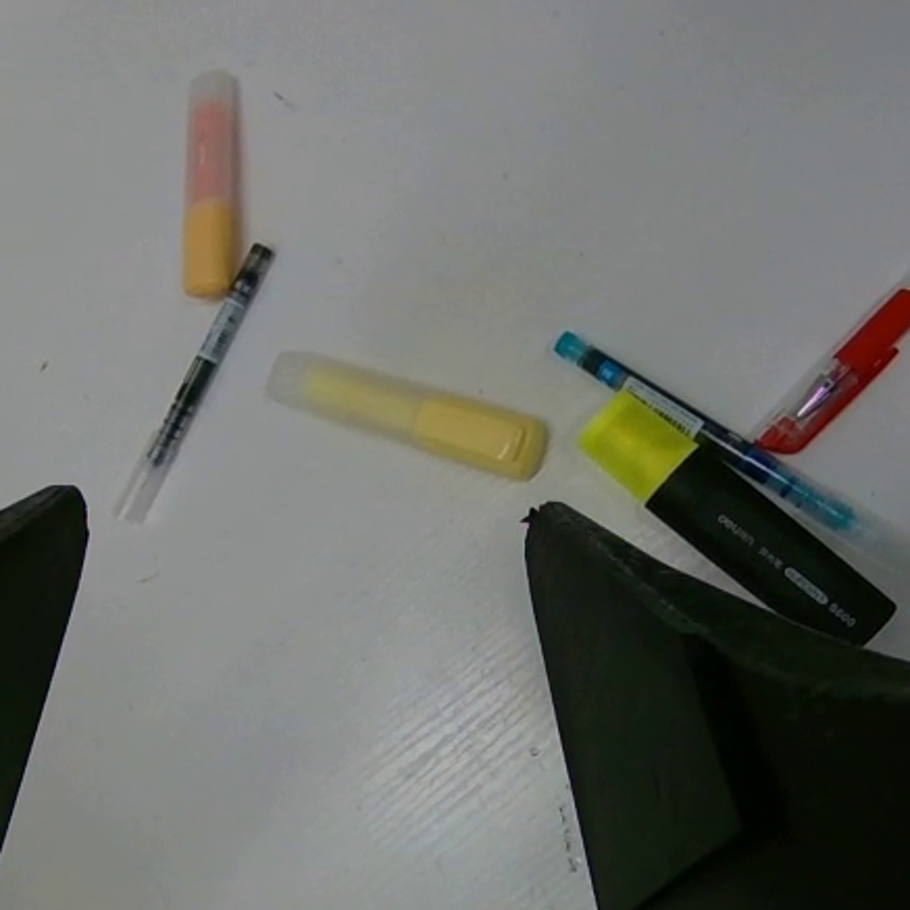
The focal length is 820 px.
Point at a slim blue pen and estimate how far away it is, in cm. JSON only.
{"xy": [806, 498], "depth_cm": 25.7}
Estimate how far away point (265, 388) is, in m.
0.36
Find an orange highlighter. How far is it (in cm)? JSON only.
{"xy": [211, 167], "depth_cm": 38.5}
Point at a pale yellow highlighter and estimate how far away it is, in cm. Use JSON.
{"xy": [469, 432], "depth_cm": 30.2}
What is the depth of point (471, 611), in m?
0.30
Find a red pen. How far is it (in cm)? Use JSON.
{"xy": [867, 352], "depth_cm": 25.8}
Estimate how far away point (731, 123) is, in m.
0.30
